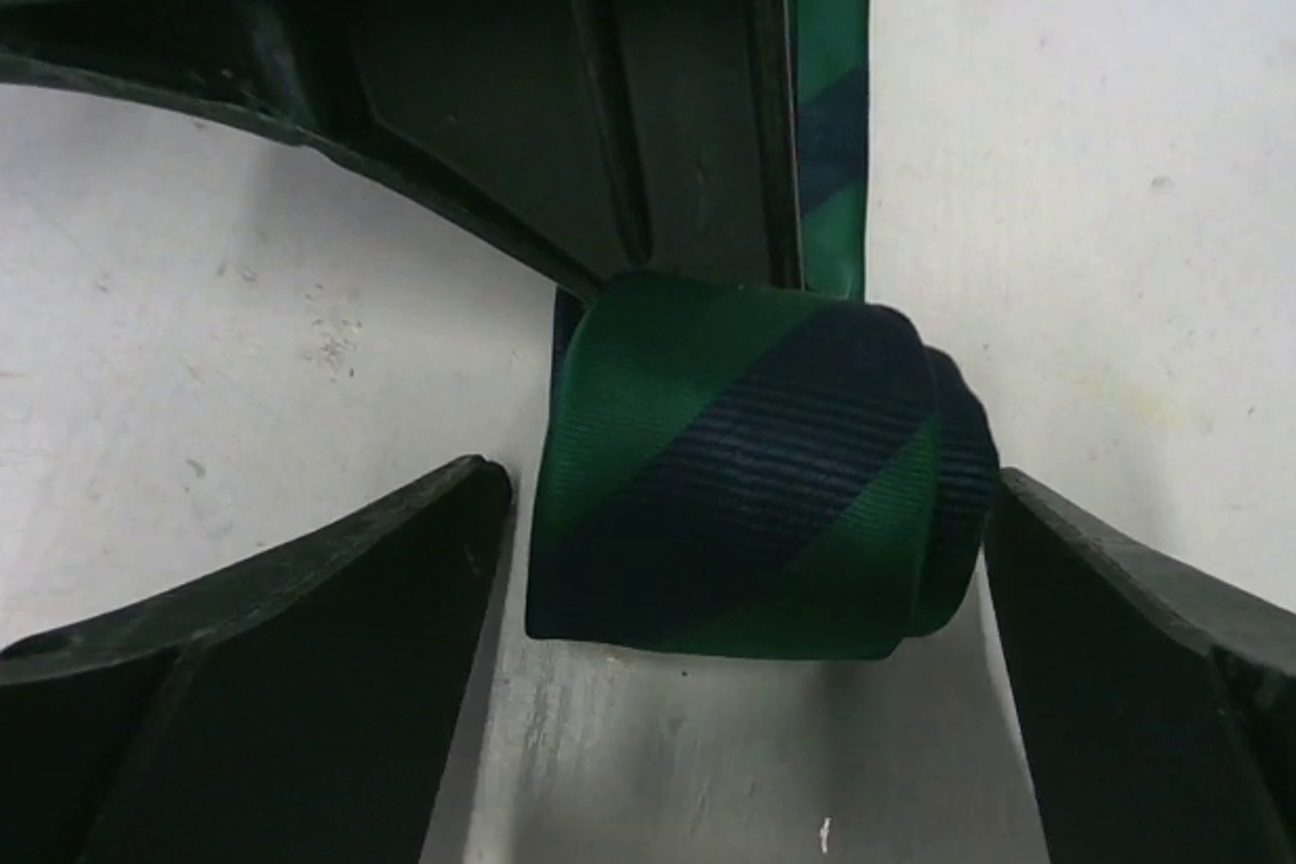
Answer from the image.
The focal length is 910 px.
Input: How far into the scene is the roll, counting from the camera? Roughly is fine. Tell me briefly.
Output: It's roughly 11 cm from the lens.
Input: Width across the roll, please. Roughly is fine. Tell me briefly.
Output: Around 6 cm, I'd say.
